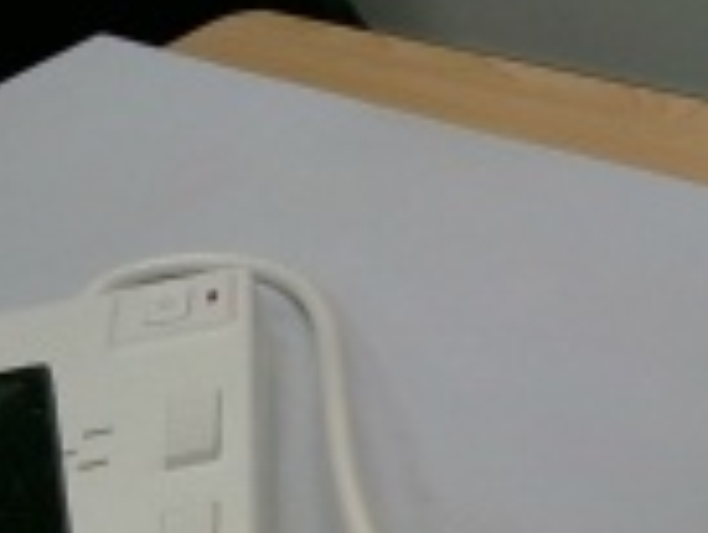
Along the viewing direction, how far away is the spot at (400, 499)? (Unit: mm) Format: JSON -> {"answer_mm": 298}
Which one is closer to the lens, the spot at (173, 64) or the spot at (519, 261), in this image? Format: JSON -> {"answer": "spot at (519, 261)"}
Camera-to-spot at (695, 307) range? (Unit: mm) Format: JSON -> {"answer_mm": 342}
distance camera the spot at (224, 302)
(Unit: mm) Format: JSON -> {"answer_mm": 345}
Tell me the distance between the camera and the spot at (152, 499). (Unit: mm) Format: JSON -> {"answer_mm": 281}
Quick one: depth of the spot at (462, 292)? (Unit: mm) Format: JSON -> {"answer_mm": 372}
